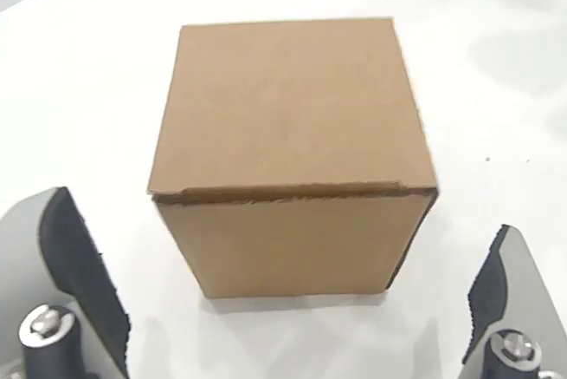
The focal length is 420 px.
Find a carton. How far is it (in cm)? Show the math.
Position in the image: (293, 162)
Edge pixels: (153, 163), (430, 154)
Span in pixels = sqrt((430 - 153)^2 + (163 - 154)^2) = 277 px
Actual span ≈ 8.2 cm
Distance from the camera = focal length * actual span / span in pixels = 420 * 8.2 / 277 = 12.4 cm
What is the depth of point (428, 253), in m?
0.20
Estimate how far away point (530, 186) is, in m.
0.21
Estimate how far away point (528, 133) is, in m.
0.23
